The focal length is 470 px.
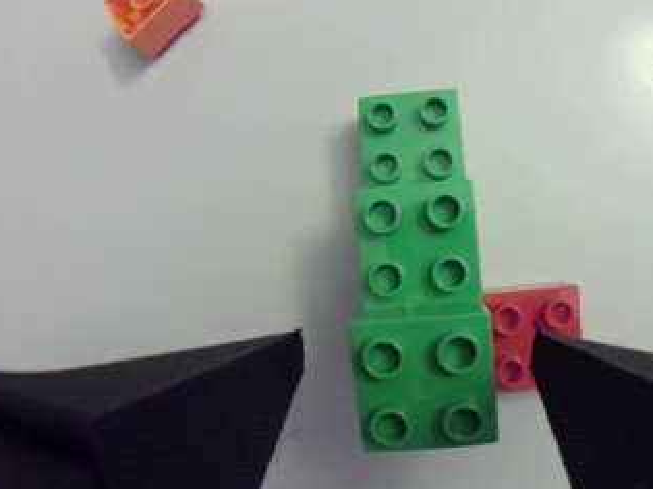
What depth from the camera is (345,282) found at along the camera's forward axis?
16.1 cm

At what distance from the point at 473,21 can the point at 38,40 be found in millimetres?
221

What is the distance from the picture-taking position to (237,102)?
0.564 feet

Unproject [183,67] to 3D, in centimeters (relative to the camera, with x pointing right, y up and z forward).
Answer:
(-6.1, 7.1, 17.8)

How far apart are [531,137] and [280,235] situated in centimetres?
9.4

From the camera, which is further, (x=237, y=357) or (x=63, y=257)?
(x=63, y=257)

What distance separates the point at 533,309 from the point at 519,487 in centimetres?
7.3

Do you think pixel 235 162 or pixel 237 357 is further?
pixel 235 162

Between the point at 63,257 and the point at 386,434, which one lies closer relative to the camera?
the point at 386,434

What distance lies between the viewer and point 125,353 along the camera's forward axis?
0.18 metres

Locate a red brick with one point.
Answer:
(529, 330)

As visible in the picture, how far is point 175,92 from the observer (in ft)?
0.59

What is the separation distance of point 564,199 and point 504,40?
2.42 inches

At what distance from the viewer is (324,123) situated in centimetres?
16.3

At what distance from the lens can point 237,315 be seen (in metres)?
0.17

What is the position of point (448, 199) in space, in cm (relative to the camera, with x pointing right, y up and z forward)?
(3.1, 1.1, 11.5)

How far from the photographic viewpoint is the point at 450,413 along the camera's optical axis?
0.327 ft

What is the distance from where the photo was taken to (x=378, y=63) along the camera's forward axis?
159 mm
